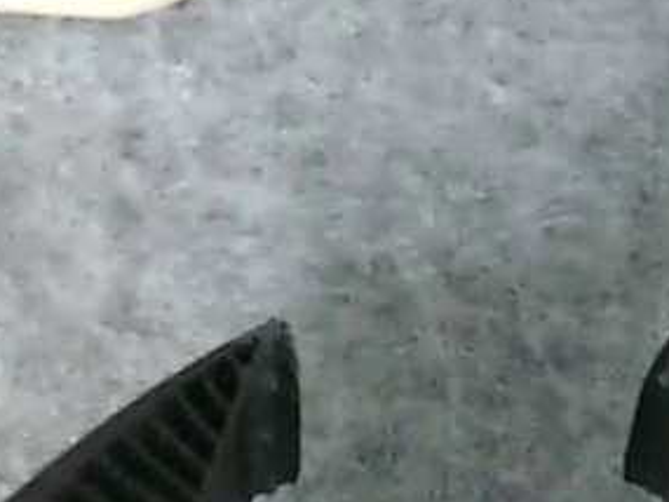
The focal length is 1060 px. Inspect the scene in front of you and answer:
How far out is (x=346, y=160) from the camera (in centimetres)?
13.8

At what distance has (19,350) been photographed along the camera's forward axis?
140mm

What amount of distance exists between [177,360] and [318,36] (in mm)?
46

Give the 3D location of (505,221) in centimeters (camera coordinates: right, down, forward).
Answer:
(2.2, -0.4, 13.7)

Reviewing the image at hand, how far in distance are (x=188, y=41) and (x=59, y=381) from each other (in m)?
0.05

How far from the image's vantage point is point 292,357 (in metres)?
0.13

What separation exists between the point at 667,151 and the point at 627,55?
0.045ft

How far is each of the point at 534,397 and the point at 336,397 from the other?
0.03 meters

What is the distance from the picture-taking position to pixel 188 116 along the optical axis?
0.14 metres

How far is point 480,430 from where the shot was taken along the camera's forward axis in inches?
5.35

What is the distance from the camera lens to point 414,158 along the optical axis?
13.7cm

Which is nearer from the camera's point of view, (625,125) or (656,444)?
(656,444)

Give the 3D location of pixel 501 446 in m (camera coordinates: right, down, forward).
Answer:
(0.021, 0.025, 0.136)

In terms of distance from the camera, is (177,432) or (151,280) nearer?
(177,432)

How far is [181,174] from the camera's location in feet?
0.46

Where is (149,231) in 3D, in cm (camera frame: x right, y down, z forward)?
(-2.4, -0.3, 13.9)

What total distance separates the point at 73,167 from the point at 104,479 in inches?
2.02

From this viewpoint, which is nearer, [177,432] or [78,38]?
[177,432]

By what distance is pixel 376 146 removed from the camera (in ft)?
0.45

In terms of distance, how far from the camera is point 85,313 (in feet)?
0.46
